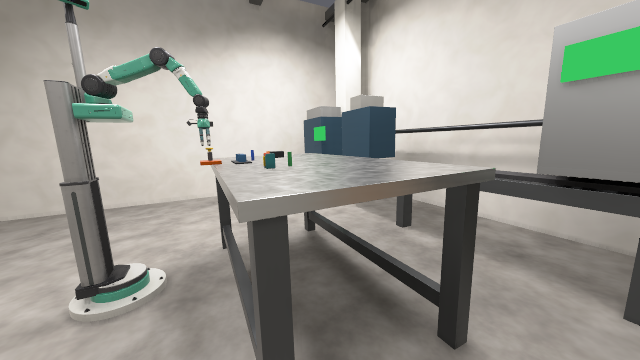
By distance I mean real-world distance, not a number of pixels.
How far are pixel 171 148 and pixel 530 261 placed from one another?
471.4 cm

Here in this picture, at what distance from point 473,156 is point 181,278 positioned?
10.513ft

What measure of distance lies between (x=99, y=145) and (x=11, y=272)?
7.358 ft

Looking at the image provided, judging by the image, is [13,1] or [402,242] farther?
[13,1]

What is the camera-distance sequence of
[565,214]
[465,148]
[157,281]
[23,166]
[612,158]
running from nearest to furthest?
[612,158], [157,281], [565,214], [465,148], [23,166]

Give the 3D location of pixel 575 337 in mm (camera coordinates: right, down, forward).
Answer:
(1205, 743, 1119)

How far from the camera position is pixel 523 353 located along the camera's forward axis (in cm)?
104.4

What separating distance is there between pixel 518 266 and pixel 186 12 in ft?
17.277

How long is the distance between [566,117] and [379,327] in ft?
4.892

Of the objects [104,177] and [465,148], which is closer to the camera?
[465,148]

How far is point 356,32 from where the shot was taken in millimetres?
3980

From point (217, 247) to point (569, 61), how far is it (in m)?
2.733

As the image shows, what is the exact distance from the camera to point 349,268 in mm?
1773

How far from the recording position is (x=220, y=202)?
82.16 inches

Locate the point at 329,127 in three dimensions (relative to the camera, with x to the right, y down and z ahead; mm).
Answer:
(164, -904, 4087)

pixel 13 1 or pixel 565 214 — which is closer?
pixel 565 214

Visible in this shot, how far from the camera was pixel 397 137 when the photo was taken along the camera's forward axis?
3894 millimetres

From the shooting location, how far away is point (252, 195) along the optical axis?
579mm

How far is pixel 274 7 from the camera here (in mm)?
4343

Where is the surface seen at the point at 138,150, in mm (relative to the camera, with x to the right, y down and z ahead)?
(-2852, -464, 3728)

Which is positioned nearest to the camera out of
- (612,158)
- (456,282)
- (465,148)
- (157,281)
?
(456,282)

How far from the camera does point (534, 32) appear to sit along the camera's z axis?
222.8 cm

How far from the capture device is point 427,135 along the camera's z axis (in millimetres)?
3380
